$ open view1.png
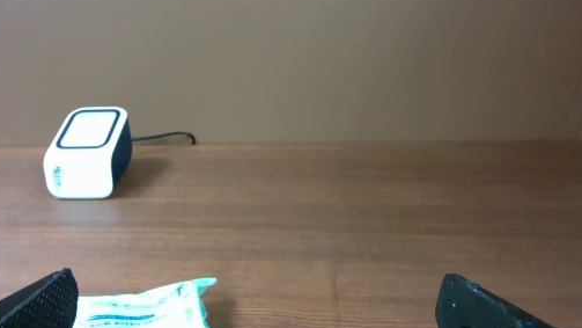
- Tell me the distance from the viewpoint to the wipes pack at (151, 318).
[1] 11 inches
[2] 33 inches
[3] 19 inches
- 1
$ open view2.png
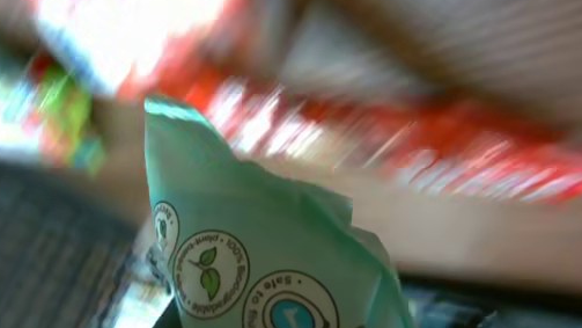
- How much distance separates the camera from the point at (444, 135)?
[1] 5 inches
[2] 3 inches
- 1
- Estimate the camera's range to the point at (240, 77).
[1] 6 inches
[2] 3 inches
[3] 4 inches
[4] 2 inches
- 3
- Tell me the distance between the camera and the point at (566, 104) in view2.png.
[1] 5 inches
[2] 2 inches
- 1
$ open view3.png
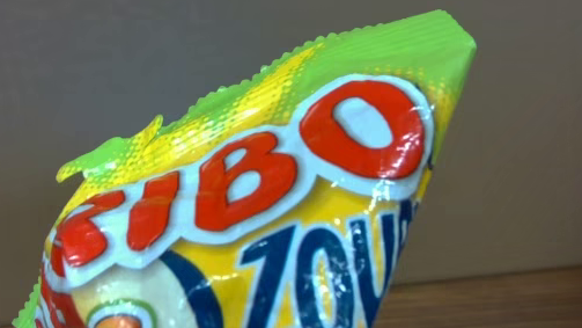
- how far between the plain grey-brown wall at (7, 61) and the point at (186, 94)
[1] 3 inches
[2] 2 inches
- 1
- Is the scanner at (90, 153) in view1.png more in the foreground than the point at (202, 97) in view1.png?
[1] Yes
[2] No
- 1
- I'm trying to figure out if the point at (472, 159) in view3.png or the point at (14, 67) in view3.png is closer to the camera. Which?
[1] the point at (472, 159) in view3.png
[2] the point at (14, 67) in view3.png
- 2
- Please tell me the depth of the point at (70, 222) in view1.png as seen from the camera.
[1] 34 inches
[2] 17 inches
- 2
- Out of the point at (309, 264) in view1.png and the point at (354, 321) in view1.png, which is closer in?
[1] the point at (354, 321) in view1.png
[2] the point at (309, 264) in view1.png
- 1
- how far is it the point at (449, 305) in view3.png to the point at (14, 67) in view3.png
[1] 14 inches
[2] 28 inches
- 1
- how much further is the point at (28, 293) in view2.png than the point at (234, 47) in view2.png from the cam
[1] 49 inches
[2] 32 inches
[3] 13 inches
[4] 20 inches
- 3
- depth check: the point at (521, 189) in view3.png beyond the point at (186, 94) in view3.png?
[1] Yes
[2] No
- 1
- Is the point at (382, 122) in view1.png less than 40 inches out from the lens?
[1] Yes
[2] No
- 1
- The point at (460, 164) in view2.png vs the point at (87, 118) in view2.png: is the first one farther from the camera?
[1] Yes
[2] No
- 2
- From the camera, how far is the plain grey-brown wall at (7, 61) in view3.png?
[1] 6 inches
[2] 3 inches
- 1
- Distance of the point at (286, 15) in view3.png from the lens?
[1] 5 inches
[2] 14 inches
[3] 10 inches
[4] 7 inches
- 4
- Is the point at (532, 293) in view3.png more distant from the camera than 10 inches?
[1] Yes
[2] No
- 1
